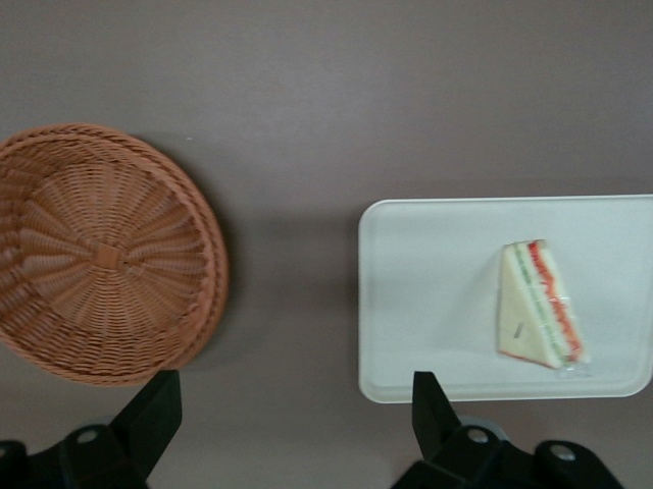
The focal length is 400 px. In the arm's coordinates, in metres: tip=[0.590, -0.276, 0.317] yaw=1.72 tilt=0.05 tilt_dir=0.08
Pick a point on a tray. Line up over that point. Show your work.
Tray: at (428, 305)
Where the gripper would land: (318, 237)
Offset right in the picture ≈ 0.135 m
Offset up in the picture ≈ -0.087 m
Picture right, in the arm's axes = (cos(yaw), sin(yaw)) = (cos(1.72), sin(1.72)) = (-0.149, 0.989)
Picture up, in the arm's axes = (-sin(yaw), cos(yaw)) = (-0.989, -0.149)
Move = offset right * picture right + offset up * picture up = 0.135 * (-0.149, 0.989) + (-0.087) * (-0.989, -0.149) = (0.066, 0.146) m
Target = tip + move = (0.590, -0.276) + (0.066, 0.146) = (0.656, -0.130) m
Length of the move = sqrt(0.066^2 + 0.146^2) = 0.160 m
Already lined up (within 0.02 m)? 0.160 >= 0.02, so no
